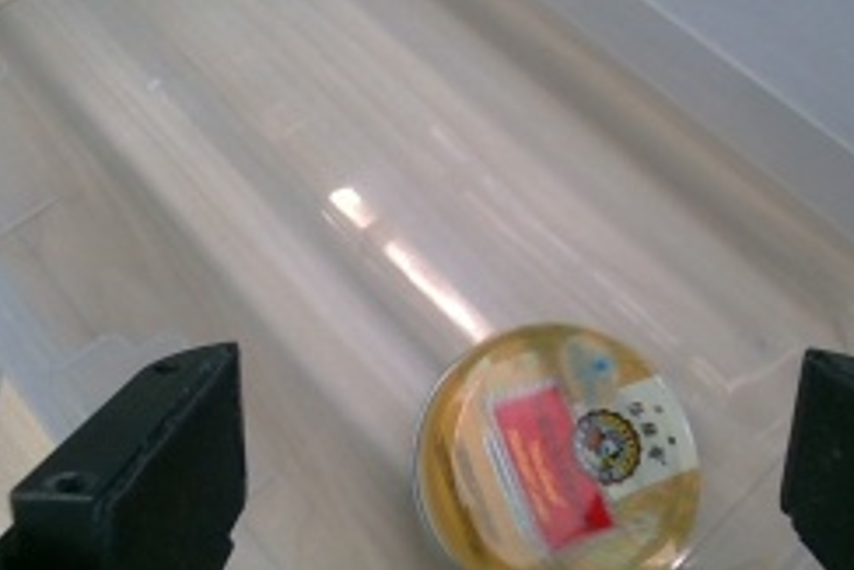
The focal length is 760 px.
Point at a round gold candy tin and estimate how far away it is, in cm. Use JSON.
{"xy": [558, 456], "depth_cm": 18.9}
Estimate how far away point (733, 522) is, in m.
0.211
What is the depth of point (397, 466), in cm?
21.6
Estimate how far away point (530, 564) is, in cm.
18.2
